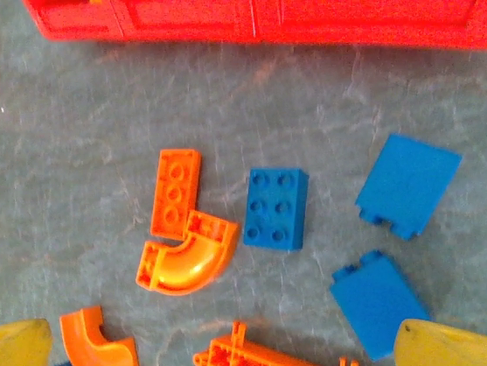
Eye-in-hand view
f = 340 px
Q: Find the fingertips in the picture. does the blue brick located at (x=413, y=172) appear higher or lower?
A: higher
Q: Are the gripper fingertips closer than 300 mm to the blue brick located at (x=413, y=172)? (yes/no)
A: yes
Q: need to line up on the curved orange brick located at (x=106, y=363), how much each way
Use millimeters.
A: left 94 / down 159
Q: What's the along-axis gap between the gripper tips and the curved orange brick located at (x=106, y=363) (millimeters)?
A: 121
